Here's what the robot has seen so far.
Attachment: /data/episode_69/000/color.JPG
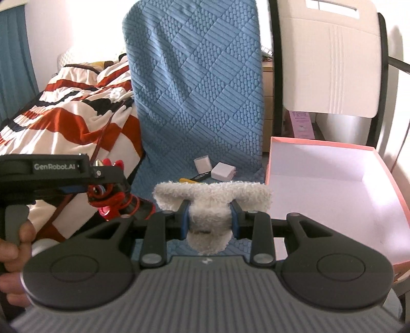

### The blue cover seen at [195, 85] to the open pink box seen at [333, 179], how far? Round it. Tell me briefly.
Somewhere around 45 cm.

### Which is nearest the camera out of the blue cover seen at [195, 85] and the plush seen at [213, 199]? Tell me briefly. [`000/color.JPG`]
The plush, it seems.

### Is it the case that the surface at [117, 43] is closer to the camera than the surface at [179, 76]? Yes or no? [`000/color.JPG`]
No.

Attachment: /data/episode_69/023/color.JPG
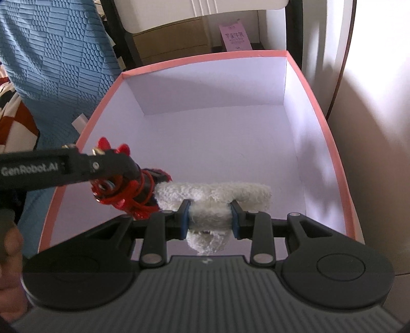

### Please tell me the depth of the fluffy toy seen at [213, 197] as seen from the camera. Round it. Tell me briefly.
The depth is 13 cm.

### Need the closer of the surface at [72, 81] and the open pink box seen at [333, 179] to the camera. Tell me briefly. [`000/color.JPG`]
That would be the open pink box seen at [333, 179].

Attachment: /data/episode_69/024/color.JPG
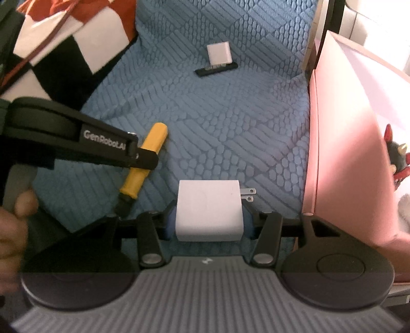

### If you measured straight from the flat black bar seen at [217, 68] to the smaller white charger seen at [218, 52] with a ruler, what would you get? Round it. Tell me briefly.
Roughly 4 cm.

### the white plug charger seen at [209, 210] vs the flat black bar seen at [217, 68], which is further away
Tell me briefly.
The flat black bar, it's more distant.

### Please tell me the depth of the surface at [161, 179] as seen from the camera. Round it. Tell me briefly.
20 cm or so.

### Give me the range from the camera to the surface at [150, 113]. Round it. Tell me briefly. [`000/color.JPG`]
Depth: 51 cm.

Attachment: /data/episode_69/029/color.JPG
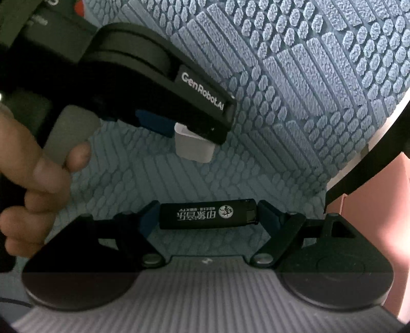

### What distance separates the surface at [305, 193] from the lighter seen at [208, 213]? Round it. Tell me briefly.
Roughly 13 cm in a straight line.

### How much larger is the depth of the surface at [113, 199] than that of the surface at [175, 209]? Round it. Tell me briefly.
It's 4 cm deeper.

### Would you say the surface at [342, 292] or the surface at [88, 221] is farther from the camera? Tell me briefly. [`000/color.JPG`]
The surface at [88, 221], it's more distant.

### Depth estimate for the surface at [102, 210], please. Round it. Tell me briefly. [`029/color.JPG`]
Depth: 16 cm.

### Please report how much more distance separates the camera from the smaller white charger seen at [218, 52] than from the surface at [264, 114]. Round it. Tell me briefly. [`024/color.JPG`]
6 cm behind.

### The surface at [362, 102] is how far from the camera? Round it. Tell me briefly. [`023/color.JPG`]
That's 23 cm.

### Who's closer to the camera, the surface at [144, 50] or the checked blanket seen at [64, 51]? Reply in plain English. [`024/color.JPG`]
The checked blanket seen at [64, 51], by the look of it.

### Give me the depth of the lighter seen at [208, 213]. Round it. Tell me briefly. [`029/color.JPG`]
Close to 12 cm.

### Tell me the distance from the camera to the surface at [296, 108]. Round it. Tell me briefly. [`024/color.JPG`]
28 cm.

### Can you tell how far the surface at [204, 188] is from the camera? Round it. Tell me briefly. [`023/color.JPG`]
Roughly 14 cm from the viewpoint.

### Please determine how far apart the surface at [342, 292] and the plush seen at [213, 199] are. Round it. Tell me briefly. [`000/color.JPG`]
I'd say 10 cm.

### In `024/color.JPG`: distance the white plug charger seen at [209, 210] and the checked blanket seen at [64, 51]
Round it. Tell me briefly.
About 33 cm apart.

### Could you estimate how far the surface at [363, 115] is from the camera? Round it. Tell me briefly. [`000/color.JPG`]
Close to 38 cm.

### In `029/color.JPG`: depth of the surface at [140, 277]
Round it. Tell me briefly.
It's roughly 5 cm from the lens.

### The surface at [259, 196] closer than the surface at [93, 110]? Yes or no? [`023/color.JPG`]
Yes.

